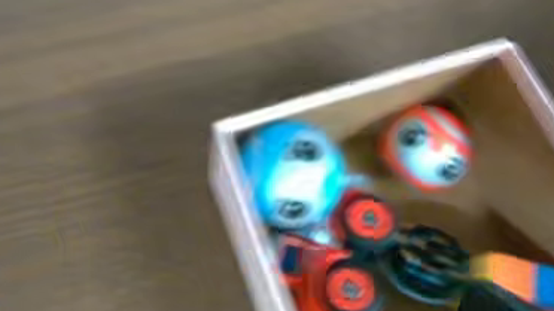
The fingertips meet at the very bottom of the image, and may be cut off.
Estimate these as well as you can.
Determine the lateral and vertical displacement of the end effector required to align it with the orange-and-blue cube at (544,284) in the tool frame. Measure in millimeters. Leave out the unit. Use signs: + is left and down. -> [-187, 133]
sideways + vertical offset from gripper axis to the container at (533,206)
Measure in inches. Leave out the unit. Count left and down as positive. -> [-7.6, 4.0]
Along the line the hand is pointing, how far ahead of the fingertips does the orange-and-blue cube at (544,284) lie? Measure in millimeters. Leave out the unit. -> 149
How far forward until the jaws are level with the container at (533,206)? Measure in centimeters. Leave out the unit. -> 18.6
